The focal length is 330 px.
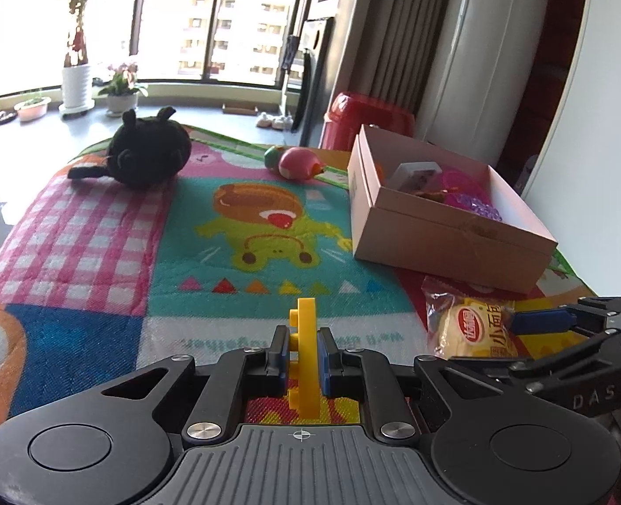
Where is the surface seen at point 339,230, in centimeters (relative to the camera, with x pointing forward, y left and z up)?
(31.2, -2.8, 2.1)

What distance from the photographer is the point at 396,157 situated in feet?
1.331

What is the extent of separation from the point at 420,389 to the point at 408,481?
0.139 ft

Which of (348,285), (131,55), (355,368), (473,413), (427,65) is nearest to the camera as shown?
(473,413)

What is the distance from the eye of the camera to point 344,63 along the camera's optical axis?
1.009m

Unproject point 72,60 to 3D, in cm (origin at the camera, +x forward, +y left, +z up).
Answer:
(172.7, 183.3, 150.2)

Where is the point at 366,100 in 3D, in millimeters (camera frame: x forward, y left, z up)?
(869, -161, 435)

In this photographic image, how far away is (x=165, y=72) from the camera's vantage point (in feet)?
7.840

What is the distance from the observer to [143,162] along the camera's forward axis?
26.6 cm

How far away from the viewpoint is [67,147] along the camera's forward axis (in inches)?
61.94

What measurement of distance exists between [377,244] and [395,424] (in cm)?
21.4

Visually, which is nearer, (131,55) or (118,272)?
(118,272)

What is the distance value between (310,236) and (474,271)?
157mm

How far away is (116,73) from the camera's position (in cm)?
195.7

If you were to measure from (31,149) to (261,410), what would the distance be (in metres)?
2.359

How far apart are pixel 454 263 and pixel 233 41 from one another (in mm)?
2863

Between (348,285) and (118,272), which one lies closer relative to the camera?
(118,272)

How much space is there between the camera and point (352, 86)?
3.486 ft

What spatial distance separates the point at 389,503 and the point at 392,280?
0.768ft

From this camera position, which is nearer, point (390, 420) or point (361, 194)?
point (390, 420)

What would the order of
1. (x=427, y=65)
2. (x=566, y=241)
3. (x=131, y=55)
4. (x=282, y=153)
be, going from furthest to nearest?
(x=131, y=55) → (x=427, y=65) → (x=566, y=241) → (x=282, y=153)

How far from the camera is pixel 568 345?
0.243m

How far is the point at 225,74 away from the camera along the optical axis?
2.532 metres
